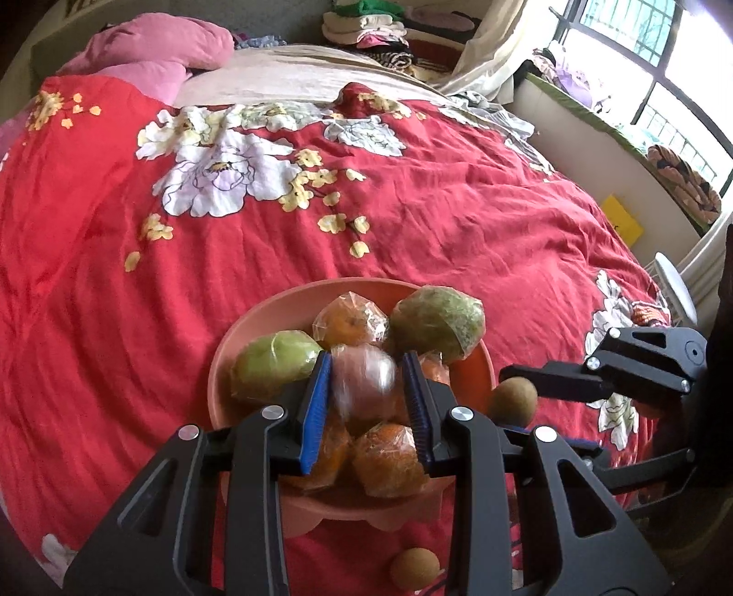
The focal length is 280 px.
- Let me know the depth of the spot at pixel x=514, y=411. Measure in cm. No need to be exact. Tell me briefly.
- It's about 10cm away.
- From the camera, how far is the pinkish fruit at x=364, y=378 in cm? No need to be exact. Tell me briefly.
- I'd estimate 11cm.
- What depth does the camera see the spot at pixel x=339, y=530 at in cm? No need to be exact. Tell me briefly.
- 10cm.
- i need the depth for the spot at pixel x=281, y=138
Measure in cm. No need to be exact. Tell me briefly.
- Somewhere near 29cm.
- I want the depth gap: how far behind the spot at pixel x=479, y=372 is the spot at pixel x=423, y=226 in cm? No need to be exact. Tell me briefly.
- Close to 8cm.
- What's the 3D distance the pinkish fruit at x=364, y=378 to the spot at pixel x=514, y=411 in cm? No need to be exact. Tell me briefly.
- Somewhere around 7cm.
